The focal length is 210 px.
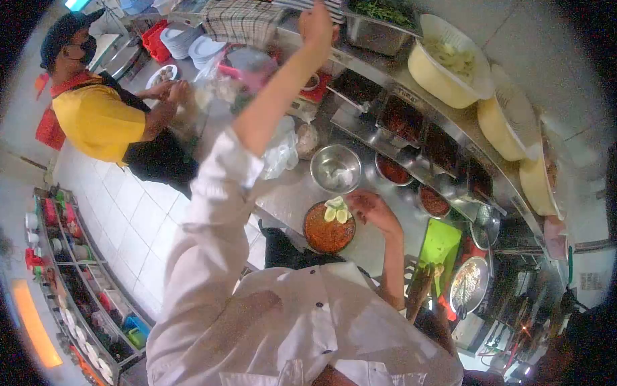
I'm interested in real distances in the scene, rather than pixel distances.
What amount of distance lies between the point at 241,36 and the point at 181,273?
55.4cm

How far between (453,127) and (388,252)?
0.313 metres

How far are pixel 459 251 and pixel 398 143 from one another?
0.564 metres

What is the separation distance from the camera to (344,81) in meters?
0.588

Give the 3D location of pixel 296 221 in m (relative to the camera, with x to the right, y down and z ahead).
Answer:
(-0.042, 0.100, 0.729)

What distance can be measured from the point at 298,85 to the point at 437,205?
68.1cm

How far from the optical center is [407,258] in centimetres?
72.6

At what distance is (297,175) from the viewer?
0.767 meters

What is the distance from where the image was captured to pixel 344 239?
69.5 centimetres

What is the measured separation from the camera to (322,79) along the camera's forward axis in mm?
747

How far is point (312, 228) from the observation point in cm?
69.7

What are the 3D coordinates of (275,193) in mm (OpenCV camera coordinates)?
(-119, 2, 748)

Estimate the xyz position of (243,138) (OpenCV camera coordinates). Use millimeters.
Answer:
(-95, -78, 283)

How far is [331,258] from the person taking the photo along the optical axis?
0.703 m

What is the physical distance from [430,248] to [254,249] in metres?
1.221

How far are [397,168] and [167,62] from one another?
1368mm

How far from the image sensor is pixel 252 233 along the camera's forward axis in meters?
1.553

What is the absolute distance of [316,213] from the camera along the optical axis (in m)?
0.704
